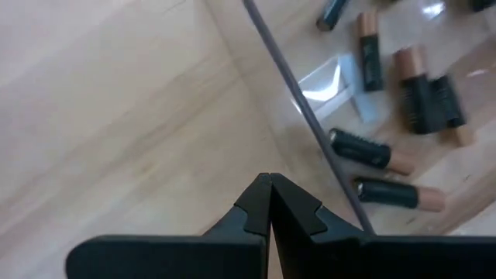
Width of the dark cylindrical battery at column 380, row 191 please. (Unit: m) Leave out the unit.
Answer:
0.013
